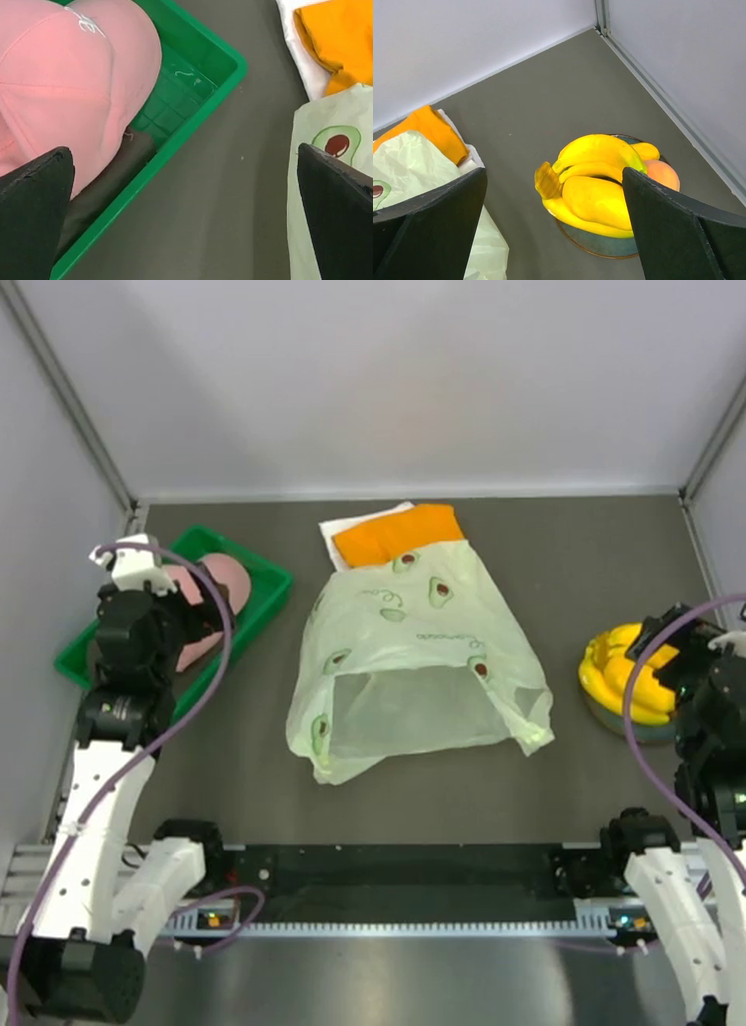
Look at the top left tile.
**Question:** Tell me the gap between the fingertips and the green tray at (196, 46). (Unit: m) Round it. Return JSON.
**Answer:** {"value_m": 0.30}

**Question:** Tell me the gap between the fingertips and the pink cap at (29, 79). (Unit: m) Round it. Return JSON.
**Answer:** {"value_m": 0.19}

